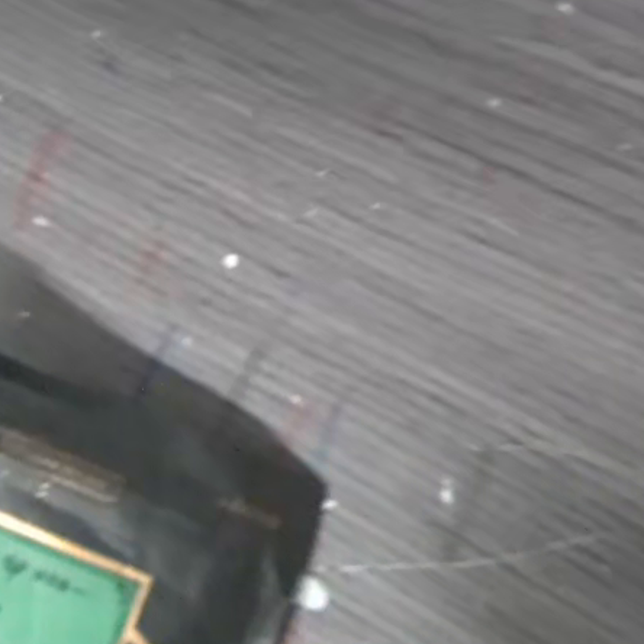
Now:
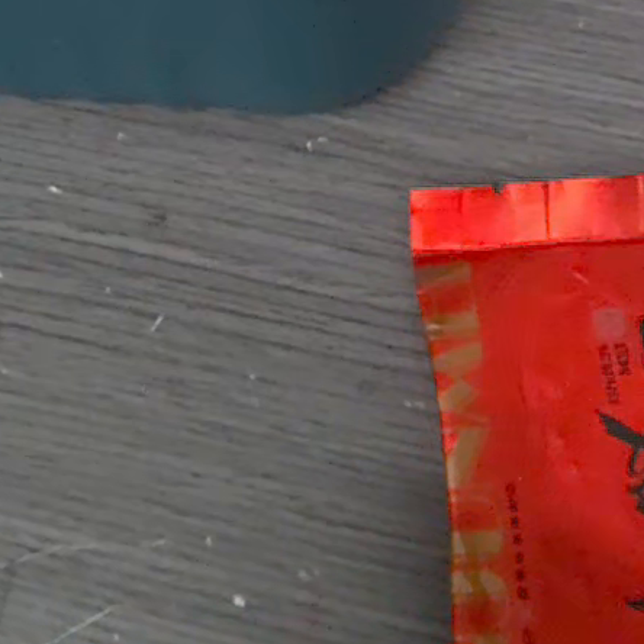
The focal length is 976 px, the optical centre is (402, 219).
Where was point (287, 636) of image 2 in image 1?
out of view
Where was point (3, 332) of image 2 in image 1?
[495, 173]
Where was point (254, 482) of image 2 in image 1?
out of view
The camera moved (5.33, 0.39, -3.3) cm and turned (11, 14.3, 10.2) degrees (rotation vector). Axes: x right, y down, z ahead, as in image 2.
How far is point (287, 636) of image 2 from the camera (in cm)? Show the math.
Same point in image 1: out of view, so can't triangulate
Depth by eye: about 16.5 cm
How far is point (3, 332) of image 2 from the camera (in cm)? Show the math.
Same point in image 1: (495, 173)
Lens distortion: small, but non-square pixels can throw off triangulation
Depth by eye: about 18.6 cm
